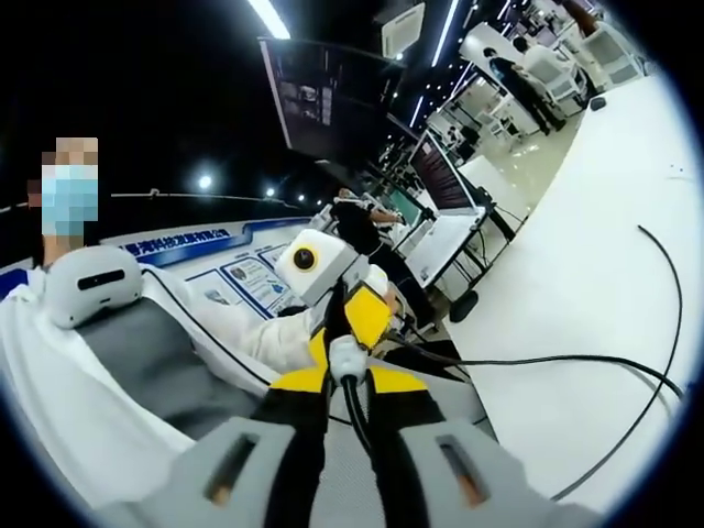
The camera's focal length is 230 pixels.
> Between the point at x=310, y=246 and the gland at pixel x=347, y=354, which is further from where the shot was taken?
point at x=310, y=246
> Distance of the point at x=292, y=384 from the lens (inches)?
3.5
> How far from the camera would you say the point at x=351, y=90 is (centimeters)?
46.4
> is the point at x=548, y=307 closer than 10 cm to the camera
nope
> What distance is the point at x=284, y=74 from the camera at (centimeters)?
45.4
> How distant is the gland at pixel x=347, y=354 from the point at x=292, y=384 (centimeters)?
3.8
